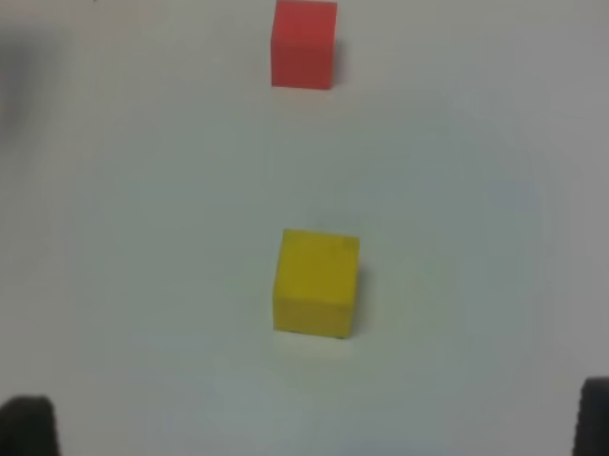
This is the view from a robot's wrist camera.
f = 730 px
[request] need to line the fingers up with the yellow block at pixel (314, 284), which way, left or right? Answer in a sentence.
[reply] The yellow block at pixel (314, 284) is positioned to the gripper's right.
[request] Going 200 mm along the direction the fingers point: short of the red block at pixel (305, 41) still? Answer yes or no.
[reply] Yes.
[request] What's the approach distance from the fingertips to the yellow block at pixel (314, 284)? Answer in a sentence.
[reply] Only counting the approach direction, the yellow block at pixel (314, 284) is forward of the fingertip plane by 8.9 in.
